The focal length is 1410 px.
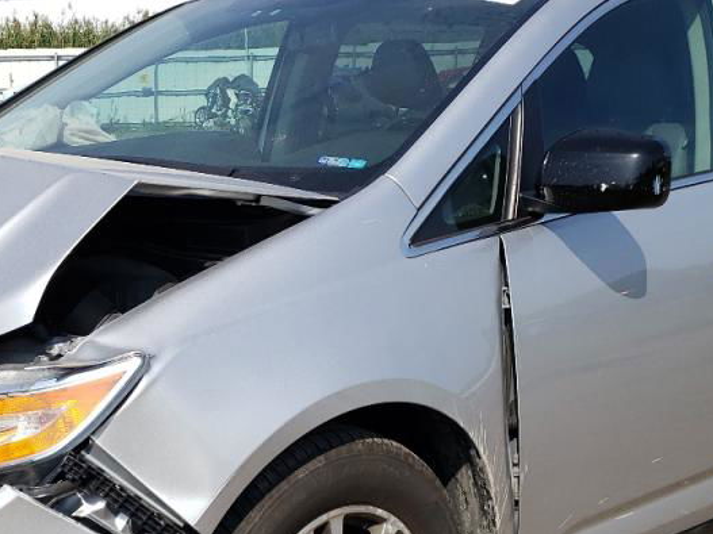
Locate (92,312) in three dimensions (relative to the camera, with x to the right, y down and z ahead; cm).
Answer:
(-53, 9, 281)

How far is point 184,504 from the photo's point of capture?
2430mm

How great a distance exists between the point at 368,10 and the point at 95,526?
1827 millimetres

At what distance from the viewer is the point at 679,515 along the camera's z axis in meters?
3.62

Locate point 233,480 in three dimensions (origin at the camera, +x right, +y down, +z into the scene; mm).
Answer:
(-220, 382, 2491)

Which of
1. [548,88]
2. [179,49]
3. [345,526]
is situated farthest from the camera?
[179,49]

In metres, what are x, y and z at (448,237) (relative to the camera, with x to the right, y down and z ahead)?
(0.19, -0.06, 3.01)

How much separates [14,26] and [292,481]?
30.4 metres

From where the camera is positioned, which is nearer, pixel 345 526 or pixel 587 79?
pixel 345 526

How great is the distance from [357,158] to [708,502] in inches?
54.4

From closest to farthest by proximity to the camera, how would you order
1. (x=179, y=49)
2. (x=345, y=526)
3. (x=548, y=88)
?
(x=345, y=526) → (x=548, y=88) → (x=179, y=49)

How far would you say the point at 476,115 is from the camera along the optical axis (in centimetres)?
315

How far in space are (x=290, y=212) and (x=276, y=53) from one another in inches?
42.6

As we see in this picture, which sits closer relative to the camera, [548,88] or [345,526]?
[345,526]

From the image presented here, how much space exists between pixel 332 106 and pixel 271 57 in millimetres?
498

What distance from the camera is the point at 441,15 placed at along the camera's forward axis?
3.53 meters

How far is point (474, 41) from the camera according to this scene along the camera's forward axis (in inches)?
133

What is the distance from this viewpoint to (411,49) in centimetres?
346

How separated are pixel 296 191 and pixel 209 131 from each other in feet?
2.27

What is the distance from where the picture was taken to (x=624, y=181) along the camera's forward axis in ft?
9.96

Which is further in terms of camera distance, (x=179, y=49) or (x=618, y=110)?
(x=179, y=49)

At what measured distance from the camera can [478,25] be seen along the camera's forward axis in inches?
135

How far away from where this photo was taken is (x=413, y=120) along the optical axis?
3184 millimetres
